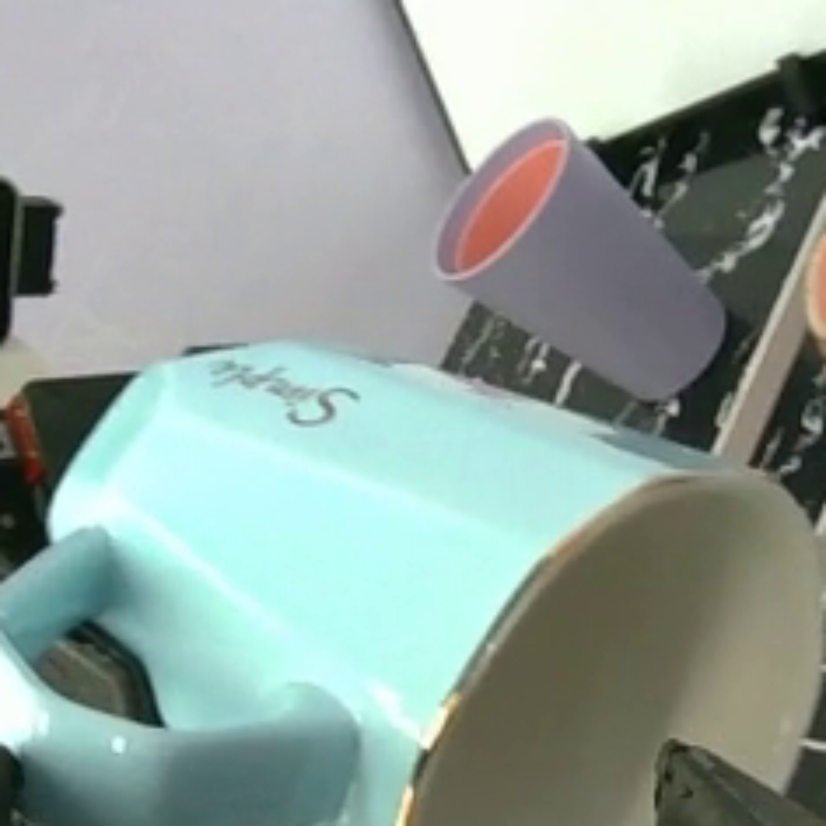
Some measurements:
toward the mauve cup near <547, 239>, the camera-relative depth direction for the light blue cup near <428, 607>: farther
The answer for where the mauve cup near <547, 239> is vertically in the image relative to the light blue cup near <428, 607> is up.
